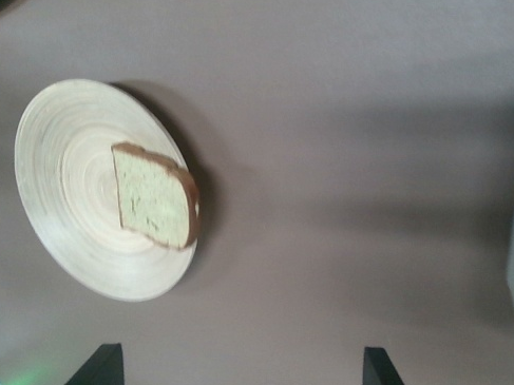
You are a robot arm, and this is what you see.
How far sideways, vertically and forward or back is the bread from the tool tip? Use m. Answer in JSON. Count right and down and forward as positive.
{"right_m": -0.122, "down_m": -0.043, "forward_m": 0.322}
